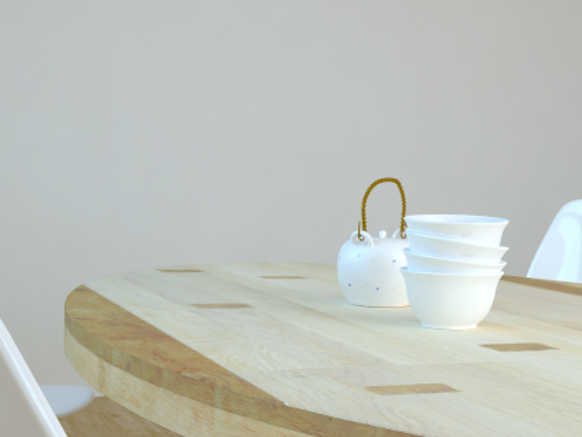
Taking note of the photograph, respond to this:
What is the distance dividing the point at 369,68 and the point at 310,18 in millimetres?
339

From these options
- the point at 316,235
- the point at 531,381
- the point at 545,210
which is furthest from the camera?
the point at 545,210

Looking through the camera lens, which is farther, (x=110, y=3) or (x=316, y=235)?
(x=316, y=235)

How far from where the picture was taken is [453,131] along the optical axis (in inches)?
217

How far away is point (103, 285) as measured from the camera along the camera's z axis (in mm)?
2240

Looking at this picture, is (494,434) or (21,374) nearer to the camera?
(21,374)

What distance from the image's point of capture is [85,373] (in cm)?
163

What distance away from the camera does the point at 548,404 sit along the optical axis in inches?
45.3

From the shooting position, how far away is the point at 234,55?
5.18 metres

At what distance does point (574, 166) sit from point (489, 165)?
0.46 meters

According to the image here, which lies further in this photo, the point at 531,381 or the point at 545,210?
the point at 545,210

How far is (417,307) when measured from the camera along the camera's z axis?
1710 mm

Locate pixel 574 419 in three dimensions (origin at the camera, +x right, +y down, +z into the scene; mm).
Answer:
(257, 183, 1080)

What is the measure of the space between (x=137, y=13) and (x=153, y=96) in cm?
34

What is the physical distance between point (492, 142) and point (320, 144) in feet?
2.76

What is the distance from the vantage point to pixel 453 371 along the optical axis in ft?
4.39

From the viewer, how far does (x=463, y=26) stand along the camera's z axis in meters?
5.51

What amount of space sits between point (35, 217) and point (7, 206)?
111mm

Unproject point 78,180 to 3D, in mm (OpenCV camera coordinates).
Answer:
(-836, -149, 5006)

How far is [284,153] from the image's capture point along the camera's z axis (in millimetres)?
5266

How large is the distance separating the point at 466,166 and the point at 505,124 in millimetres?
287

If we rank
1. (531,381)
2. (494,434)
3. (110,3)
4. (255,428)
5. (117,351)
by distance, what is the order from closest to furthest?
(494,434)
(255,428)
(531,381)
(117,351)
(110,3)

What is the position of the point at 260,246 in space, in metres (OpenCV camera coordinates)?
(-0.13, 0.12, 5.25)
